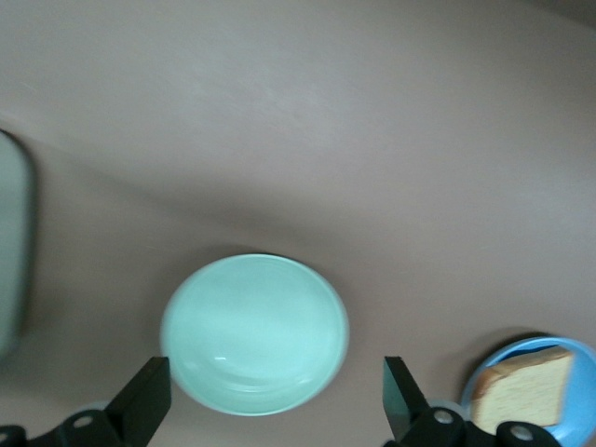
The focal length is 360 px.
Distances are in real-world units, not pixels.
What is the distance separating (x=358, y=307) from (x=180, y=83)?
311 millimetres

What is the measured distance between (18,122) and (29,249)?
4.96 inches

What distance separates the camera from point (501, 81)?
0.384 metres

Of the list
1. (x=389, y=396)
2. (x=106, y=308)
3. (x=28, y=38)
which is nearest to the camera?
(x=389, y=396)

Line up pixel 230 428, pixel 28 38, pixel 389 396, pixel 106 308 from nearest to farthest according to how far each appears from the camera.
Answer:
1. pixel 389 396
2. pixel 28 38
3. pixel 106 308
4. pixel 230 428

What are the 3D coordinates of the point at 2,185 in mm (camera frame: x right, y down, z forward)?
(-285, -40, 341)

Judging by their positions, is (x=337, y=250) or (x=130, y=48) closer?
(x=130, y=48)

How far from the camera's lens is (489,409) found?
431mm

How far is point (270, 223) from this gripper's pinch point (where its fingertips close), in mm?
238

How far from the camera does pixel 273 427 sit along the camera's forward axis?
45.6 cm

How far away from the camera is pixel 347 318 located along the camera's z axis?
431mm

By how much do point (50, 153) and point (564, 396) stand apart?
676 mm

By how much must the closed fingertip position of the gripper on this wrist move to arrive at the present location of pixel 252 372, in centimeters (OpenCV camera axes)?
(-4.7, 11.0, 26.2)

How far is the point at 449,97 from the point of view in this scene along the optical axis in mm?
382

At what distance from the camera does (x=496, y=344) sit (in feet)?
1.525

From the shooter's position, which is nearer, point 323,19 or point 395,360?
point 395,360

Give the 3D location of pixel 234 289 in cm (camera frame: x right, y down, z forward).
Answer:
(-7.4, 6.8, 39.8)

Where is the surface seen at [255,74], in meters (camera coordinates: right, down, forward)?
(-0.045, -0.151, 0.354)

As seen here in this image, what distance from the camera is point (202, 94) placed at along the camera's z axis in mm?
353

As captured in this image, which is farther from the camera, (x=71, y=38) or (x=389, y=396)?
(x=71, y=38)

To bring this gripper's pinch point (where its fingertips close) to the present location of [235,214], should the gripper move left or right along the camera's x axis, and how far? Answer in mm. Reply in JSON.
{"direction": "left", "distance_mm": 60}

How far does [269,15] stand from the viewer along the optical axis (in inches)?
13.51

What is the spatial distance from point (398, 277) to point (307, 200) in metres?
0.143

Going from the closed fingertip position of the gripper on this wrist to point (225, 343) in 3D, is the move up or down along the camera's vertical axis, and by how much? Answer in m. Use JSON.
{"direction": "down", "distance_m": 0.070}

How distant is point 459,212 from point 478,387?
21.4 cm

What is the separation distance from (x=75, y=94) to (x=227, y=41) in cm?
15.3

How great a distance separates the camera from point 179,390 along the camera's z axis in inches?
16.77
